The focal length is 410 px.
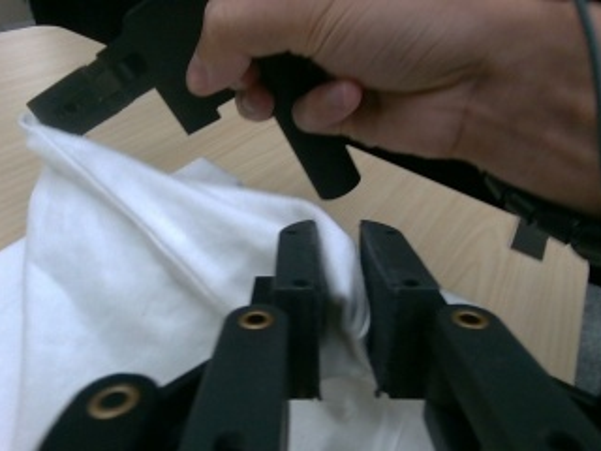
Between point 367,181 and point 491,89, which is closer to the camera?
point 491,89

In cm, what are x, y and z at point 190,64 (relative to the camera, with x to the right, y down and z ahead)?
(-3.9, -5.7, 14.5)

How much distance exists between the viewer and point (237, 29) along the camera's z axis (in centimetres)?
12.5

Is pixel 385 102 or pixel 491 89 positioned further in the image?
pixel 385 102

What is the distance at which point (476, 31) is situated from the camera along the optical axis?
10.7 centimetres

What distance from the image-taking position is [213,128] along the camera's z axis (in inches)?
13.66

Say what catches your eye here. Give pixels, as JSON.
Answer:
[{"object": "cloth", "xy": [123, 282]}]

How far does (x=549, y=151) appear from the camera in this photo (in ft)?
0.376

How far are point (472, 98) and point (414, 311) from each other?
75 millimetres

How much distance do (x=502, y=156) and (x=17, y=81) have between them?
0.425 metres

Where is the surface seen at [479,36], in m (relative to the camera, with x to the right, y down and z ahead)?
(0.048, -0.050, 0.107)

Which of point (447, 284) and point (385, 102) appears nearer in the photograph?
point (385, 102)

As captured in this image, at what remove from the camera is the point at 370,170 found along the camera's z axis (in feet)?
1.062

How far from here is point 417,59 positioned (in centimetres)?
11.4

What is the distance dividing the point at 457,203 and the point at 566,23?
0.211 meters

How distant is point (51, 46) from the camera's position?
17.55 inches

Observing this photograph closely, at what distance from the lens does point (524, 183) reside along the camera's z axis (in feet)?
0.407

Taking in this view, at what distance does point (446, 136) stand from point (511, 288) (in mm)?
155
